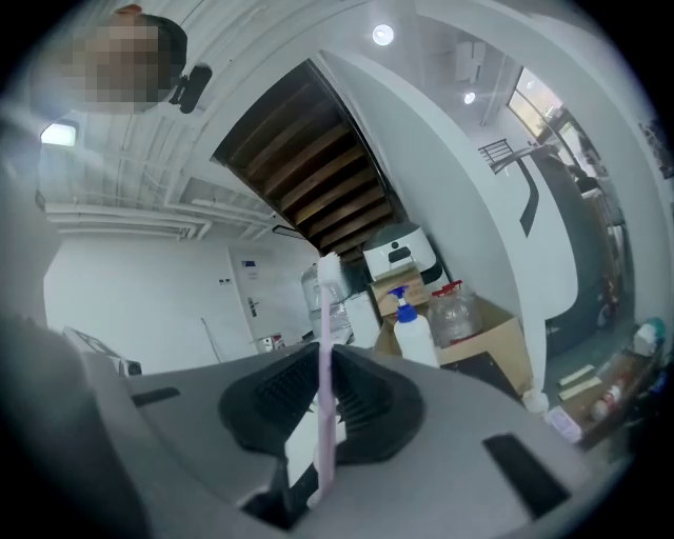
<question>Can you tell if the spot at pixel (187,217) is more than 0.7 m away from the camera? Return a boolean.</question>
<answer>true</answer>
<question>How far is the spot at pixel (391,285) from where the picture was taken (meters)? Just the number.</question>
<answer>0.9</answer>
<question>From this vantage point, how far off is the spot at pixel (439,328) (meters)? Just the number.</question>
<answer>0.7</answer>
<question>whether the spot at pixel (336,225) is farther from the viewer than the spot at pixel (282,334)
Return a boolean.</question>
<answer>false</answer>
<question>How much farther away does the spot at pixel (362,225) sit than the spot at pixel (379,146) (meters)? Just the number.</question>
<answer>0.7</answer>
